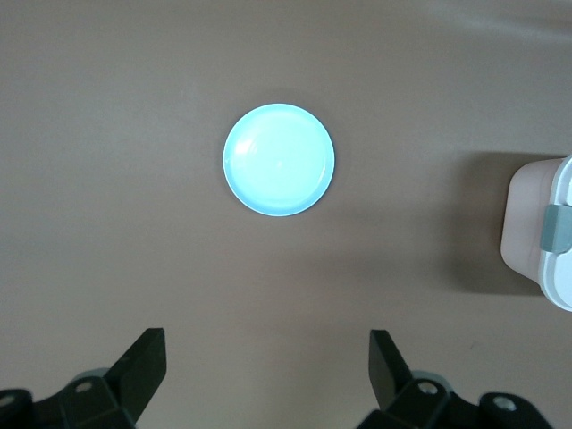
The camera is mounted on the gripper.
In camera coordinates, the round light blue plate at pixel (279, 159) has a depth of 23.2in.
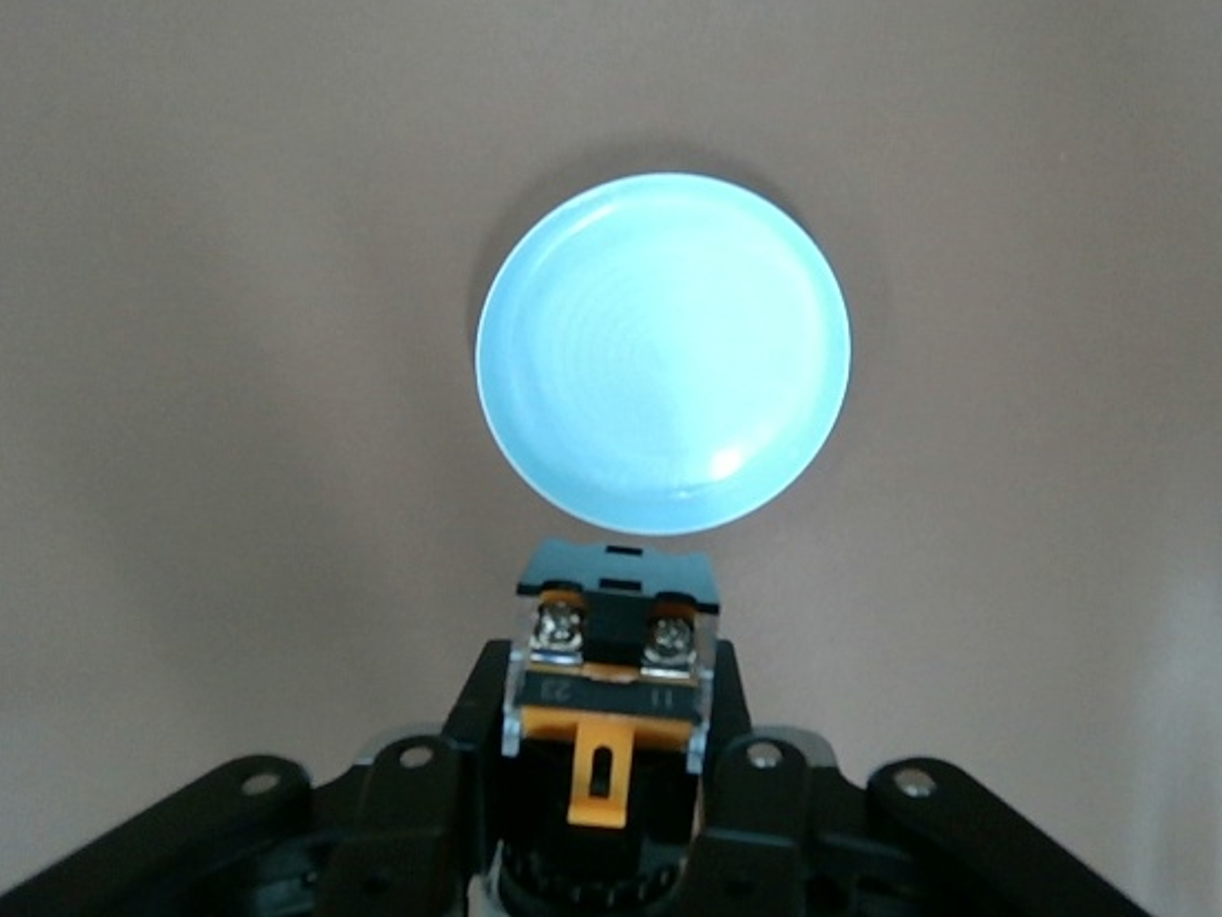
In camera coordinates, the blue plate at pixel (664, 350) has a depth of 17.1in.
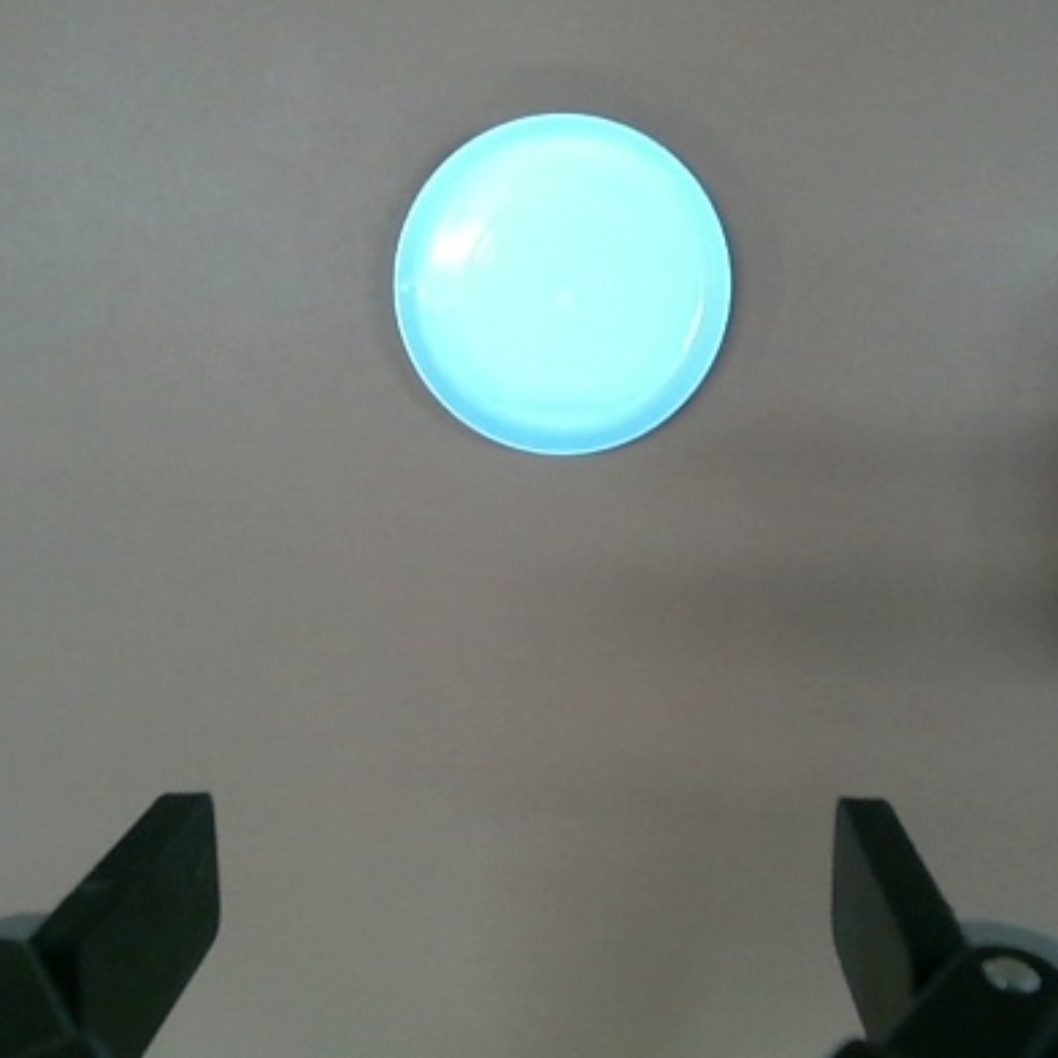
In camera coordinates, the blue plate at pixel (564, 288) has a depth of 23.2in.
